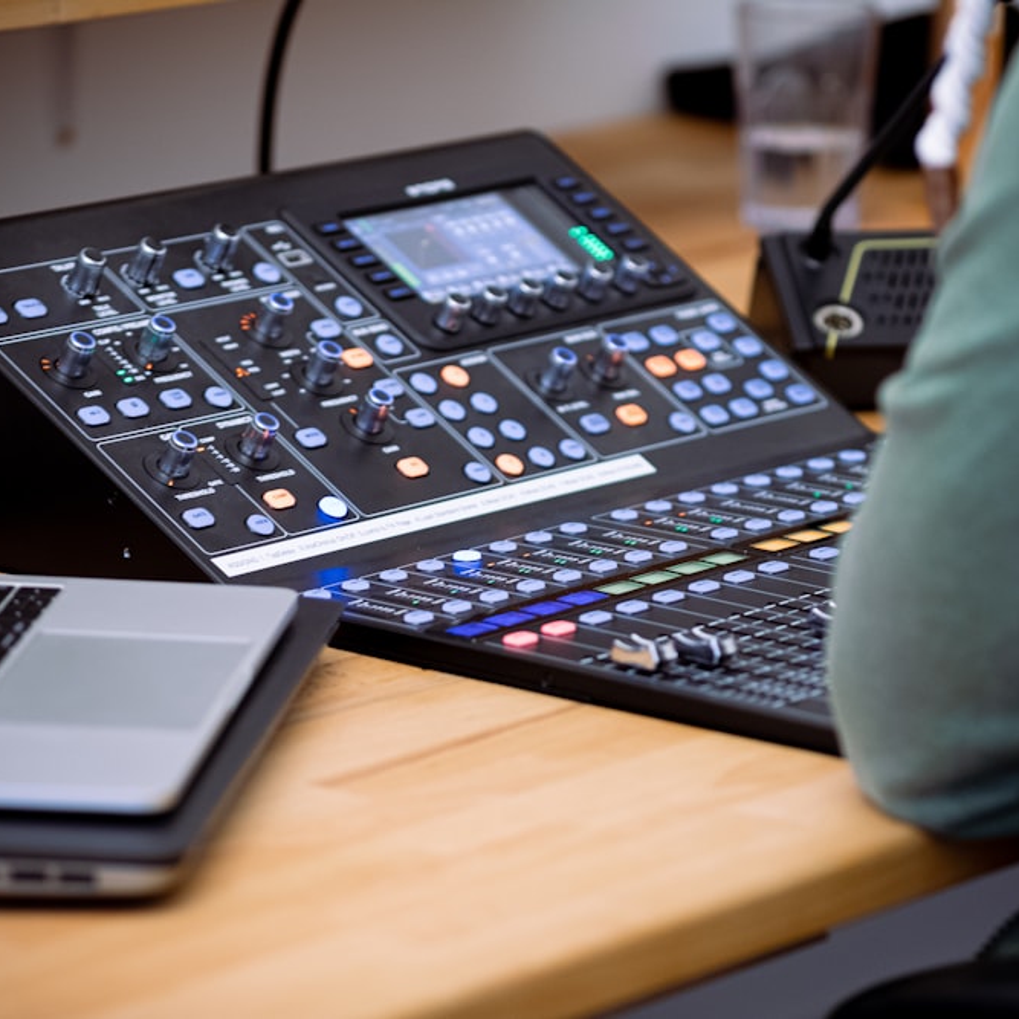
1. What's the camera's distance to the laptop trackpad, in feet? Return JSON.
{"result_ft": 3.9}
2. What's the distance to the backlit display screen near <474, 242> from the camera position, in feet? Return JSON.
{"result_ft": 4.9}
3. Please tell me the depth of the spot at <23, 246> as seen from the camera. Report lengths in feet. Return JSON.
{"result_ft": 4.5}
